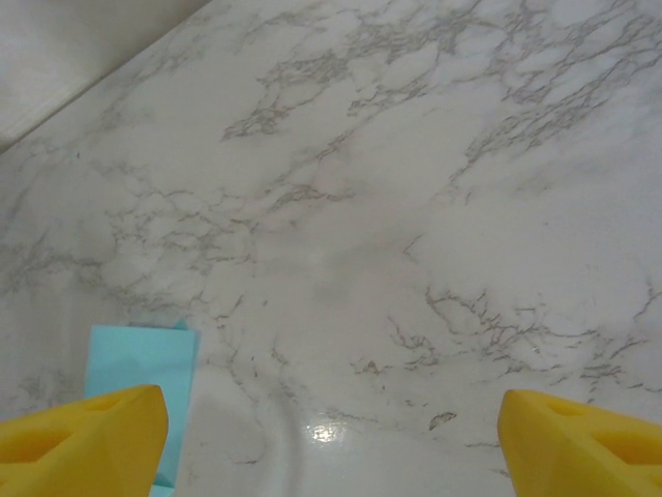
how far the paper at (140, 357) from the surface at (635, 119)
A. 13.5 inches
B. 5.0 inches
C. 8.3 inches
A
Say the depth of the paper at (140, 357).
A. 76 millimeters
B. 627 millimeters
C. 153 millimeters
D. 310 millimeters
D
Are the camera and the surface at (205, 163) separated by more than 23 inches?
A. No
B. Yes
A
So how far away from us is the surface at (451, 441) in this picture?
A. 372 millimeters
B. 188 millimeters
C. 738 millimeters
B
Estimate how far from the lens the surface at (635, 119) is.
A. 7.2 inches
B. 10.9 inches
A
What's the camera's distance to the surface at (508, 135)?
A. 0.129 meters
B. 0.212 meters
B
